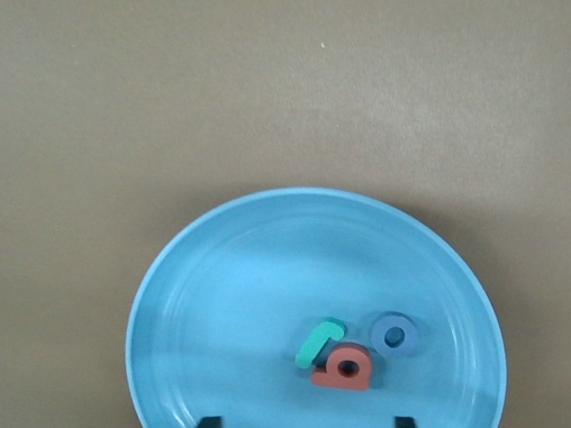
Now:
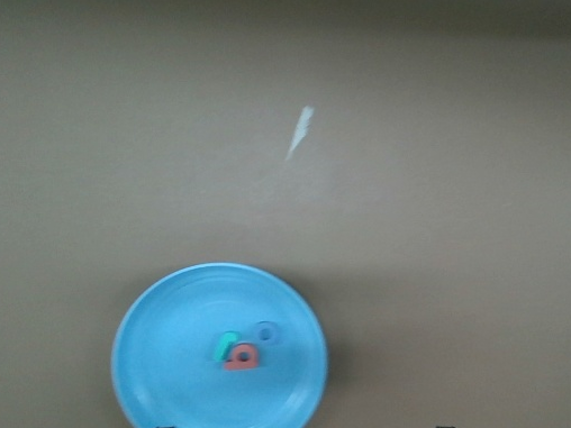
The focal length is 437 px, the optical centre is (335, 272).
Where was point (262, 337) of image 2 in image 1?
[387, 340]
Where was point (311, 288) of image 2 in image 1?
[495, 265]
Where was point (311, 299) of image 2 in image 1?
[491, 286]
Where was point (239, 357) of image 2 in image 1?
[341, 368]
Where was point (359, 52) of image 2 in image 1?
out of view
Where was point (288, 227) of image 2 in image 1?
[475, 140]
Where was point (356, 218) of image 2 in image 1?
out of view
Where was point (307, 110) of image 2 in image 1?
out of view
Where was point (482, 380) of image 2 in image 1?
out of view
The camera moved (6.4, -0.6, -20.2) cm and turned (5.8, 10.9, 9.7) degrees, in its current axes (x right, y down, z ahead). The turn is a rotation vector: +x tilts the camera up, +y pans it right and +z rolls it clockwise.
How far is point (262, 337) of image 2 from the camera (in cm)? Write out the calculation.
In image 1: (387, 340)
Lens distortion: small
Corrected for the turn = (387, 340) rotated by (-5.8, -10.9, -9.7) degrees = (319, 383)
Parallax in x = 319 - 262 = 57 px
Pixels from centre = 319 - 335 = -16 px
Depth = (focal length * move right - pixels from centre * move ahead) / parallax = (437 * 6.4 - (-16) * (-20.2)) / 57 = (2796.8 - 323.2) / 57 = 2473.6 / 57 = 43.4 cm
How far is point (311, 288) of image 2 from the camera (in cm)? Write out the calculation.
In image 1: (495, 265)
Lens distortion: small
Corrected for the turn = (495, 265) rotated by (-5.8, -10.9, -9.7) degrees = (407, 290)
Parallax in x = 407 - 311 = 96 px
Pixels from centre = 407 - 335 = 72 px
Depth = (focal length * move right - pixels from centre * move ahead) / parallax = (437 * 6.4 - 72 * (-20.2)) / 96 = (2796.8 - (-1454.4)) / 96 = 4251.2 / 96 = 44.3 cm
